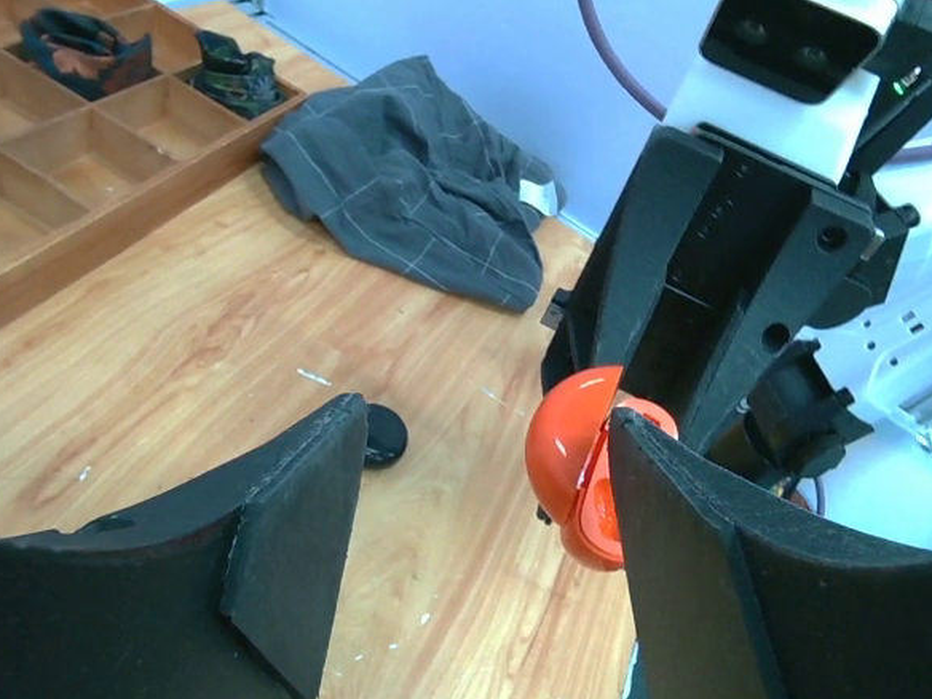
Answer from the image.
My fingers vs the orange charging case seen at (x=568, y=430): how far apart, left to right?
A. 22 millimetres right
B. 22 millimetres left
A
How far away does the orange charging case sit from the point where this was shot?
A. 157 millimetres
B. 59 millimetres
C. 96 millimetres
A
